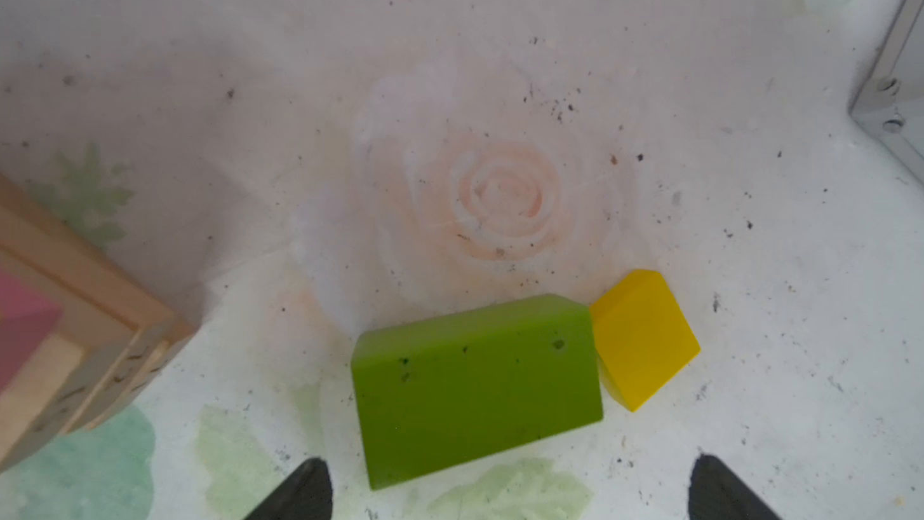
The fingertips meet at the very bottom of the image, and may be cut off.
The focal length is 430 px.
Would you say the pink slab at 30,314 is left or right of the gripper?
Left.
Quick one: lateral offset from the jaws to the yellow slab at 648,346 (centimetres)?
Right: 4.4 centimetres.
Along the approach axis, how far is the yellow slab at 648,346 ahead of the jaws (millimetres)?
About 44 millimetres.
